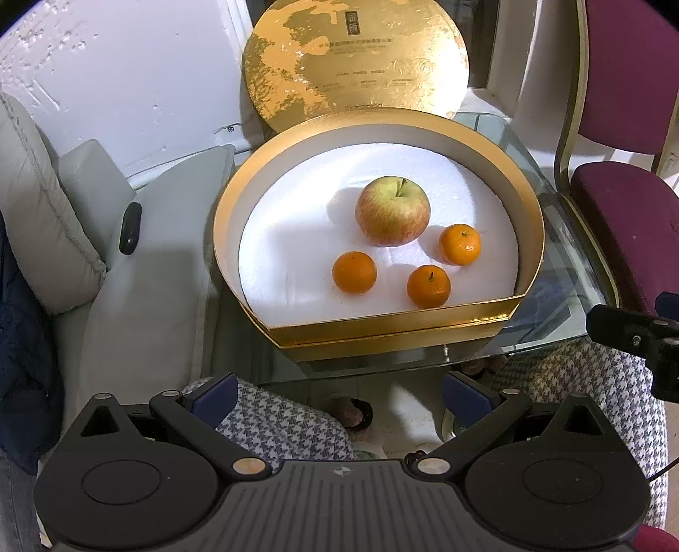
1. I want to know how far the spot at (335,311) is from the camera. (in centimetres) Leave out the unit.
32.8
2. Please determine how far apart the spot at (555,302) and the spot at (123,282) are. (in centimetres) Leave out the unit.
60.0
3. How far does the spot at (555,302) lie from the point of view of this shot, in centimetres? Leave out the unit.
34.2
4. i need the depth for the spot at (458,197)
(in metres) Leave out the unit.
0.381
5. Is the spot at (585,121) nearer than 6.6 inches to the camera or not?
no
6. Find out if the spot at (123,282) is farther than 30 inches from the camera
no
